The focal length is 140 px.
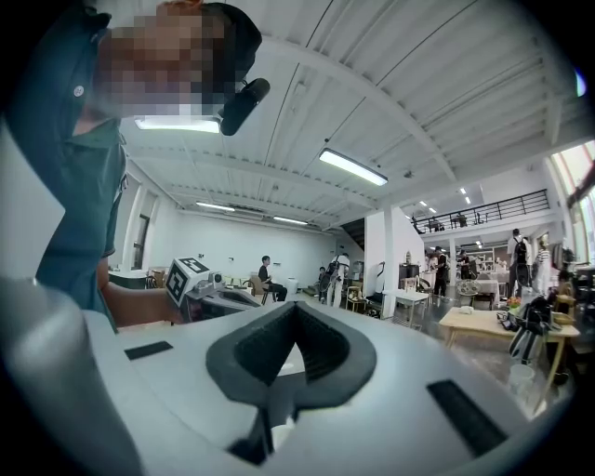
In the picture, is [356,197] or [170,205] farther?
[170,205]

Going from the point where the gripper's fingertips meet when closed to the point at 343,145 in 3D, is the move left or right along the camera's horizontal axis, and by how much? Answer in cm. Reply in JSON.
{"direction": "right", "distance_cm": 64.2}

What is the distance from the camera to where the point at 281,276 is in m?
5.200

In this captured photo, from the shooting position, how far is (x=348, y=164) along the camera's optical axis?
1.656 meters

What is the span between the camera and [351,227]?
4537 millimetres

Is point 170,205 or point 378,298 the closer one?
point 378,298

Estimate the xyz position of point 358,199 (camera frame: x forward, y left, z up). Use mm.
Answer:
(3069, -1409, 822)

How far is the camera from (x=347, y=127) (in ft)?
4.632

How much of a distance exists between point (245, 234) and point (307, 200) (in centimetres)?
272.5

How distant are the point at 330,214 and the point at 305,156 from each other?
275.9 centimetres

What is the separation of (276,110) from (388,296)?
367.3 cm

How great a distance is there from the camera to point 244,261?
4.906 m

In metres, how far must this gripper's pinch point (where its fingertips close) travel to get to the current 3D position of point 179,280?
0.230

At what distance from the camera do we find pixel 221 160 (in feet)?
6.853

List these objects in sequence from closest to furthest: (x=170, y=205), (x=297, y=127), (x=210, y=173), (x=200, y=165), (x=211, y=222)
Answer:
1. (x=297, y=127)
2. (x=200, y=165)
3. (x=210, y=173)
4. (x=170, y=205)
5. (x=211, y=222)

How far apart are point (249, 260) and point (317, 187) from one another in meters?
3.689

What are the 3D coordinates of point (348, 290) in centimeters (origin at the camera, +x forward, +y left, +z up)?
(332.2, -128.0, -144.4)

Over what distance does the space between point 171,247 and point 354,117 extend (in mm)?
5985

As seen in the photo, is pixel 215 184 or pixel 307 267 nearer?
pixel 215 184

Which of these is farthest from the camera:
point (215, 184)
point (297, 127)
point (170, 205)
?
point (170, 205)

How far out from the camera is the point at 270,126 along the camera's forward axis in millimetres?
1509

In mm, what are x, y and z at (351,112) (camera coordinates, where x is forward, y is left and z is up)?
(1195, -593, 1347)

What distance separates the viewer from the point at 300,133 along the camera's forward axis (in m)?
1.593

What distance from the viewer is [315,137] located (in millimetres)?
1631

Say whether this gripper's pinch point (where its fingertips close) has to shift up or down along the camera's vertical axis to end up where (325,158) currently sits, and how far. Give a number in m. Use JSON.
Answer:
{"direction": "up", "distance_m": 1.011}

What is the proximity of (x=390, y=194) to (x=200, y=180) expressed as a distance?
439.6 centimetres

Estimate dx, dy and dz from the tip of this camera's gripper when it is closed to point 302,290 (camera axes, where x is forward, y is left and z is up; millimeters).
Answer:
(5289, -180, -2220)
